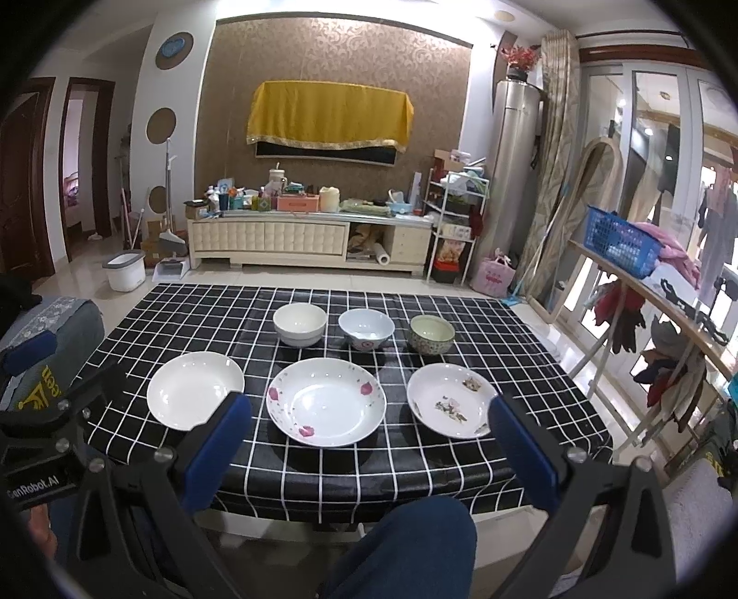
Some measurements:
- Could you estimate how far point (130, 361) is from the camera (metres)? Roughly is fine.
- 0.42 metres
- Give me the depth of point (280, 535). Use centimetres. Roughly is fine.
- 48 centimetres
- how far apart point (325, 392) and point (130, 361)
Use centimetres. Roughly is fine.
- 43 centimetres
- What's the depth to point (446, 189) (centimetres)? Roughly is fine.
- 172 centimetres
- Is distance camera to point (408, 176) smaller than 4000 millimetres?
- yes
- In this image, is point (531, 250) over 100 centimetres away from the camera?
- yes
